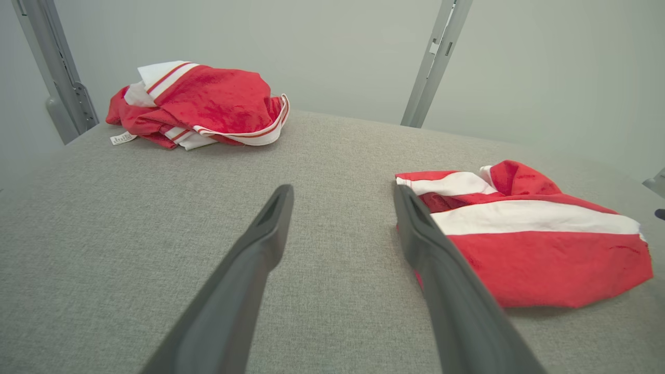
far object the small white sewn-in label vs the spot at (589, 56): The spot at (589, 56).
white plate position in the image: Not in this picture.
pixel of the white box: Not in view.
